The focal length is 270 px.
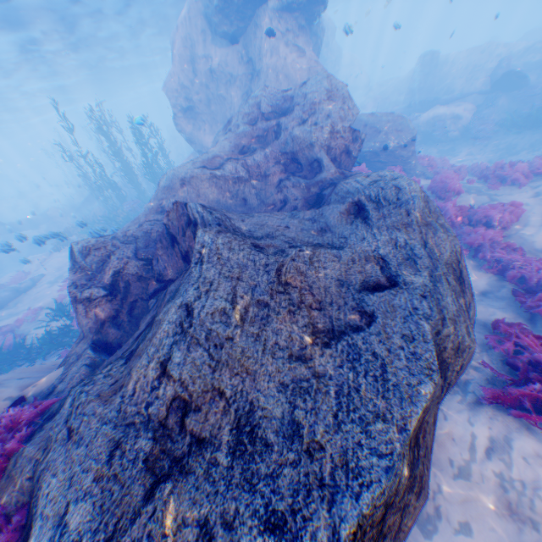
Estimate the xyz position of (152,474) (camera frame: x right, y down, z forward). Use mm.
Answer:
(-1106, 1907, 2537)

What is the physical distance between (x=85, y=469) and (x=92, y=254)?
4780mm

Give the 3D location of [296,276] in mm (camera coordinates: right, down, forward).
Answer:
(365, 78, 3832)

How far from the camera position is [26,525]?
8.96 feet

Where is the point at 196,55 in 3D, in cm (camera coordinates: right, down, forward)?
(-443, -1273, 1600)

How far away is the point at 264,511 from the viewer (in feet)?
6.97

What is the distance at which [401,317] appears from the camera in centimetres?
325

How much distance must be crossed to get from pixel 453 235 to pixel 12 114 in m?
56.3

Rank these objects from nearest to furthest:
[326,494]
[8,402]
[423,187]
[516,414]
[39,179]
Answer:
[326,494] < [516,414] < [8,402] < [423,187] < [39,179]

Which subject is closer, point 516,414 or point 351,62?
point 516,414

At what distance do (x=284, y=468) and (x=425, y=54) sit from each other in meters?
33.5

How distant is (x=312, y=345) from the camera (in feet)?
10.4

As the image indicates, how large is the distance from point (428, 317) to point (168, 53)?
4639 cm

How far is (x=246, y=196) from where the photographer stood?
846cm

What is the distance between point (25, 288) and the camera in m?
16.2

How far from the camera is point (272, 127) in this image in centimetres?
960

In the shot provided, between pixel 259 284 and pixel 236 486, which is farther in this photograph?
pixel 259 284

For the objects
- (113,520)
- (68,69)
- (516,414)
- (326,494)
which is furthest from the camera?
(68,69)

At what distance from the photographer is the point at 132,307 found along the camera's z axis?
612 cm

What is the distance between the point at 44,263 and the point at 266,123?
19174 mm

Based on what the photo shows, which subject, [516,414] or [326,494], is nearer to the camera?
[326,494]

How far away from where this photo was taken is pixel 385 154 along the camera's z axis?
13125 mm

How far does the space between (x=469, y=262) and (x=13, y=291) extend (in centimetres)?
2232
